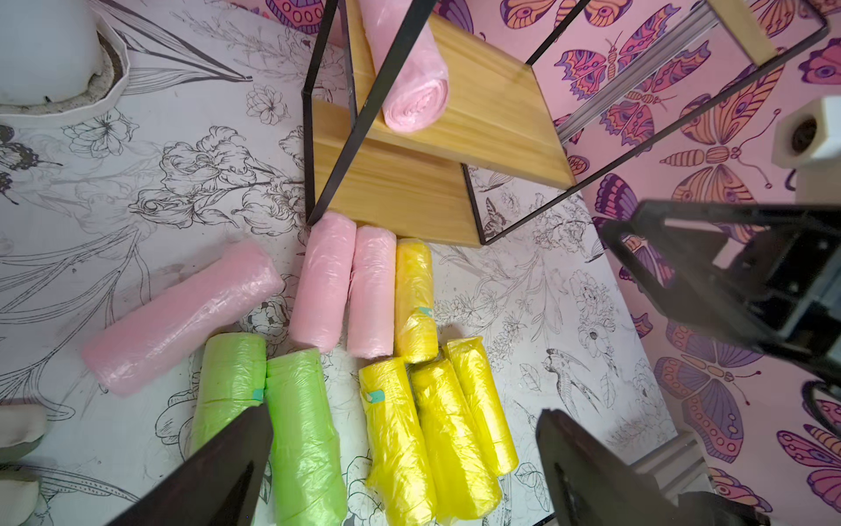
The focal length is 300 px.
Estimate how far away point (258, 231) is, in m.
0.330
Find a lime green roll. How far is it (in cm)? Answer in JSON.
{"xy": [232, 384], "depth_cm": 22.9}
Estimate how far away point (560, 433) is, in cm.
8.7
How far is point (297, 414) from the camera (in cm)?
24.4
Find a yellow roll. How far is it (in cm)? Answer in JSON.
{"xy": [401, 474], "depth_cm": 26.7}
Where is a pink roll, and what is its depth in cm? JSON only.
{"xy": [129, 353], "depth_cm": 21.2}
